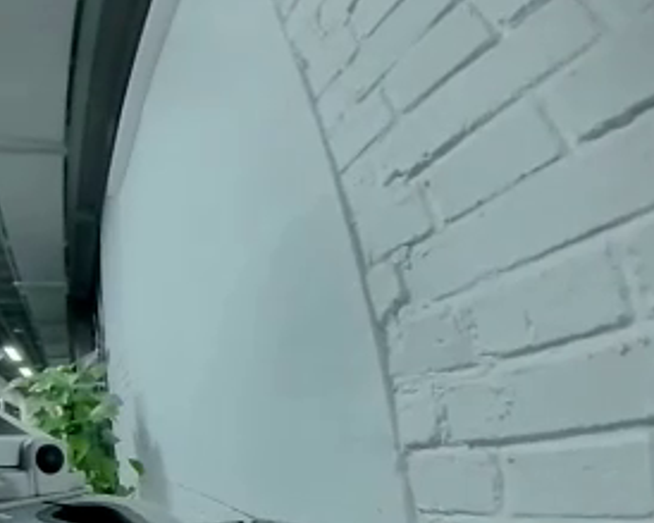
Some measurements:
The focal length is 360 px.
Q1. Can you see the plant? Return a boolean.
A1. True

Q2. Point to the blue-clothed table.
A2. No blue-clothed table visible

